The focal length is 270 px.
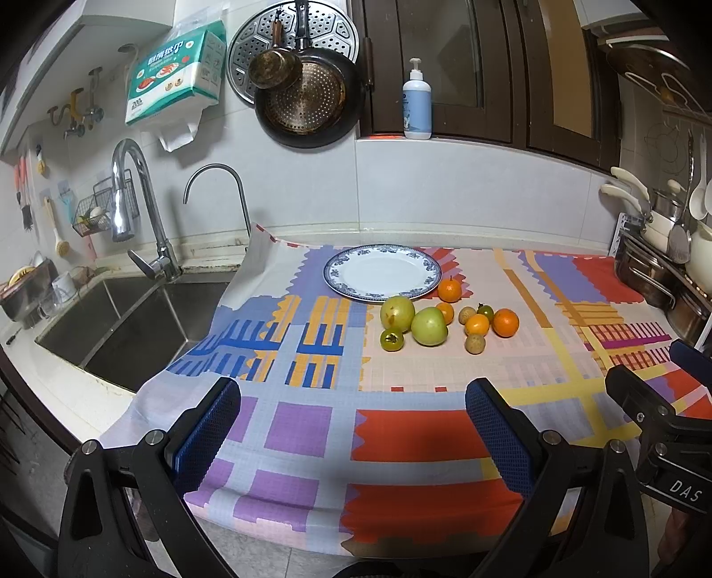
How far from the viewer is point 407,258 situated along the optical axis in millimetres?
552

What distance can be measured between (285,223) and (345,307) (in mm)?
305

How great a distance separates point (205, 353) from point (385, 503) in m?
0.344

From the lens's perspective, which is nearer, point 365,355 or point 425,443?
point 425,443

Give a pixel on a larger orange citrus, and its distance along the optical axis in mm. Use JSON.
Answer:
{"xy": [505, 323], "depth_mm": 334}

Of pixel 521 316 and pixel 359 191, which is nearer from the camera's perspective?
pixel 521 316

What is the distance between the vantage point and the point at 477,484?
7.40 inches

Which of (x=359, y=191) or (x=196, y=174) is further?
(x=359, y=191)

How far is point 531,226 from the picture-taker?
1.764 ft

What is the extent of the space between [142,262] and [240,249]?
0.858 ft

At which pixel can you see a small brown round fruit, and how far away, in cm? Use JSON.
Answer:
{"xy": [475, 343], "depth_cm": 32.1}

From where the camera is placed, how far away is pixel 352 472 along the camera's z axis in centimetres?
21.4

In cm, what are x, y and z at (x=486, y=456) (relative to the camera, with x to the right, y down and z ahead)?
(12.9, 14.9, 21.0)

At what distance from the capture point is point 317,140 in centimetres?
47.5

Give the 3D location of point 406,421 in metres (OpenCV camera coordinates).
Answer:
(0.055, 0.123, 0.258)

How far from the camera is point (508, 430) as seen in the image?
0.070 meters

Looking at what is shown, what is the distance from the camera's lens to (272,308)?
1.450 feet

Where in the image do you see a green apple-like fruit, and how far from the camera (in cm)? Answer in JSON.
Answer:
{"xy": [428, 327], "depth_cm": 32.7}

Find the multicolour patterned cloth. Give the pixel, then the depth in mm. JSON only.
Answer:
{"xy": [311, 427], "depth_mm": 258}

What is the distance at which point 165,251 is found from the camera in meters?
0.569

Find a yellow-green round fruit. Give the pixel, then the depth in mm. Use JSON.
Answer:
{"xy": [398, 313], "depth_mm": 349}

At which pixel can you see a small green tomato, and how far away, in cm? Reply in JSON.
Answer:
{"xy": [390, 339], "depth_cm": 33.8}

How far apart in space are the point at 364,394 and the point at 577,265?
62.2cm
